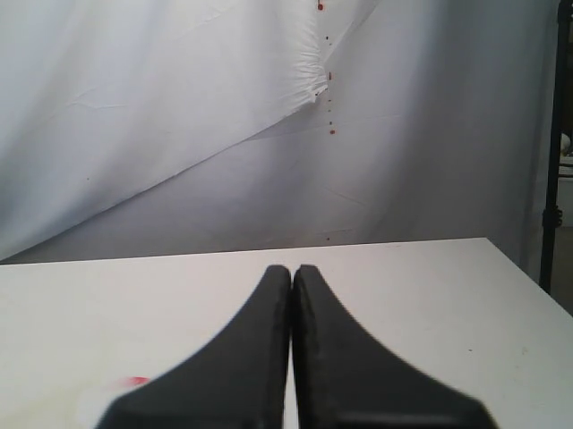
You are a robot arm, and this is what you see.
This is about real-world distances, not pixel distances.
Point (223, 22) lies at a distance from point (201, 299) of about 0.416 m.
Seen from the camera, point (106, 121) lies at a depth of 0.724 m.
Judging by eye, point (99, 200) is 0.776 m from the camera.
From where the picture was taken, point (201, 299) is about 0.571 m away.
The distance from the camera to point (223, 22) comes out to 0.681 m.
In the real scene, point (352, 101) and point (397, 227) are separated by 0.253 m, point to point.
Between point (326, 258) and point (397, 227), the more distant from the lens is point (397, 227).
